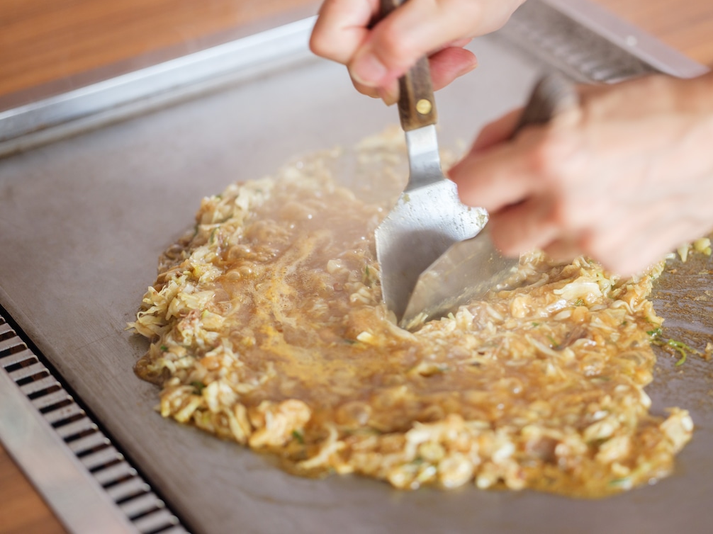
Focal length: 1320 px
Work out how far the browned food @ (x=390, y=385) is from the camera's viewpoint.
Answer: 0.626 meters
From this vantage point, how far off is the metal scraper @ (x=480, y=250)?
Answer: 0.652 meters
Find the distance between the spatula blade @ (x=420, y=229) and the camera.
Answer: 0.661 meters
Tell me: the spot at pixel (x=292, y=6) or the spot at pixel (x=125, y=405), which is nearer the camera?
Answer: the spot at pixel (x=125, y=405)
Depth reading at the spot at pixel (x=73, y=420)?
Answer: 0.618 meters
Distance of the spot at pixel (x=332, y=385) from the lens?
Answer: 0.630 meters
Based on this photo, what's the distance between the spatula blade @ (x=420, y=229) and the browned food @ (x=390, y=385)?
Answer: 0.083 meters
